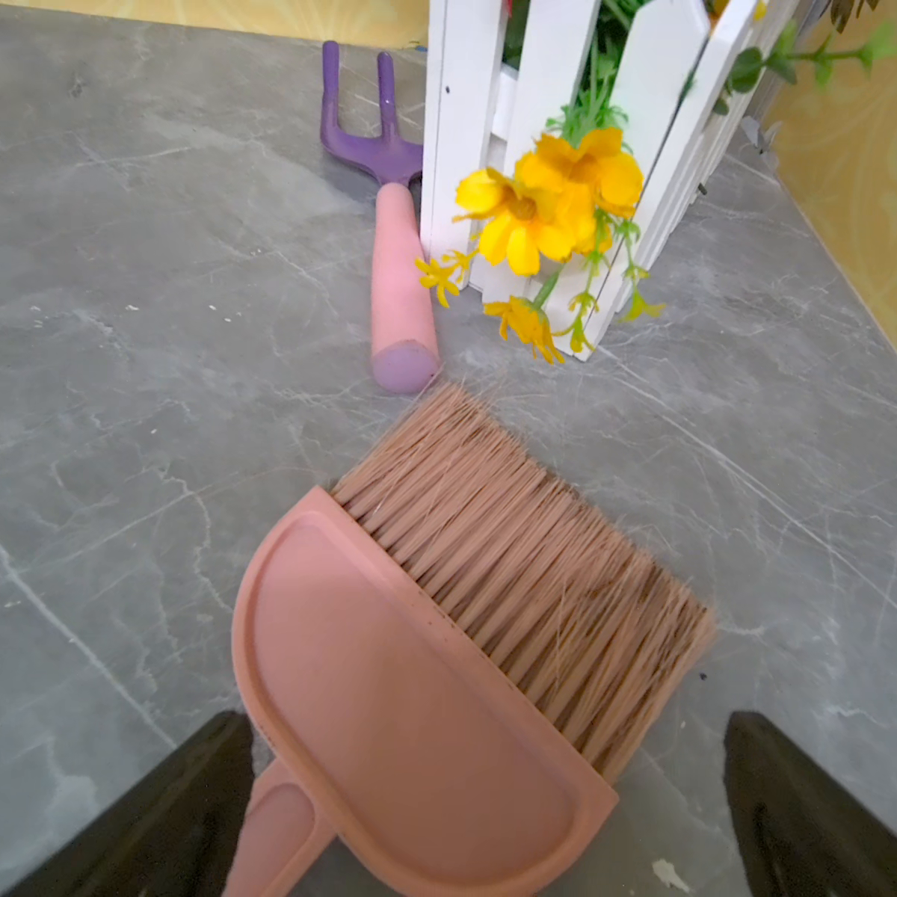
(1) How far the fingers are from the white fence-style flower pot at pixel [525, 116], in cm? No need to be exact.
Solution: That's about 17 cm.
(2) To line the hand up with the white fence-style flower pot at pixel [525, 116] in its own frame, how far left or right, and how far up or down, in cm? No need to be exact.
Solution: Shift 2 cm to the right and 11 cm up.
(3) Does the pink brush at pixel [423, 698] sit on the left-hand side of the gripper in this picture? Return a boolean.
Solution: True
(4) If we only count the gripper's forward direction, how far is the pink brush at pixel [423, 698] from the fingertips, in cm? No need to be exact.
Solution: 4 cm more.
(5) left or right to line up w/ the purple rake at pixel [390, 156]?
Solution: Left, that's it.
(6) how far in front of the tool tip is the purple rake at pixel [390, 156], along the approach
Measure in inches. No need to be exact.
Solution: 9 in in the pointing direction.
